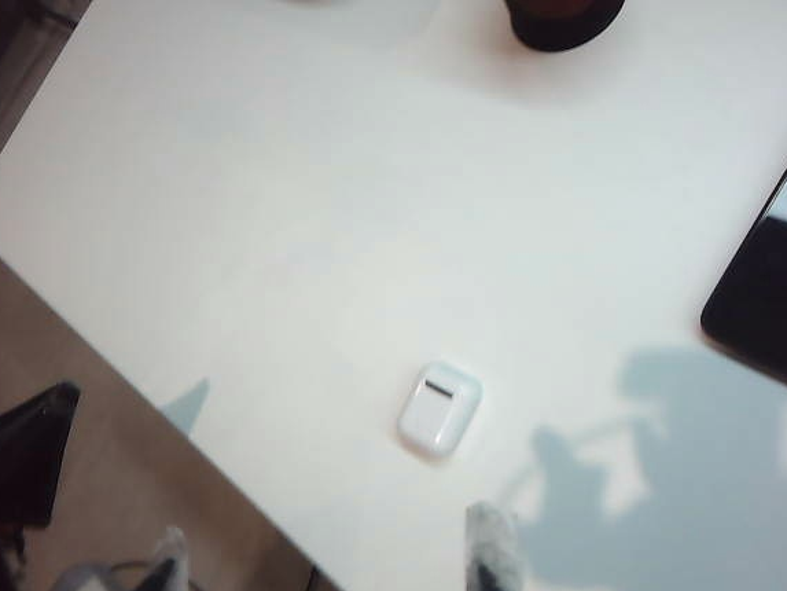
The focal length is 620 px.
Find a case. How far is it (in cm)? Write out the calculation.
Pixel: (438, 410)
Edge pixels: (419, 449), (459, 369)
Span in the image = √((459 - 419)² + (449 - 369)²) = 89 px
Actual span ≈ 5.8 cm
Distance from the camera = focal length · actual span / span in the image = 620 · 5.8 / 89 = 40.4 cm
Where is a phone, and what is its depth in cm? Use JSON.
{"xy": [771, 296], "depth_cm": 34.4}
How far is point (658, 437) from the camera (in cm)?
36.0
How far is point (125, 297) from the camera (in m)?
0.611
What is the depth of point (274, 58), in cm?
60.6
